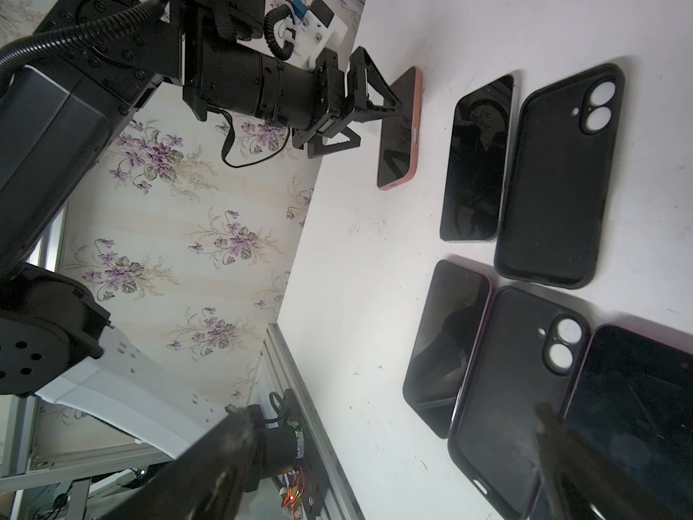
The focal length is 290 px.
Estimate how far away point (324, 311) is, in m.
0.506
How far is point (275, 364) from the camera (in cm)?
64.0
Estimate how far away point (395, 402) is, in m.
0.331
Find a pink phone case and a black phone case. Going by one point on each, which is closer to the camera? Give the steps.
Pink phone case: at (417, 92), depth ≈ 38.3 cm
Black phone case: at (558, 179), depth ≈ 22.6 cm
Compare the depths: 22.6 < 38.3
Answer: black phone case
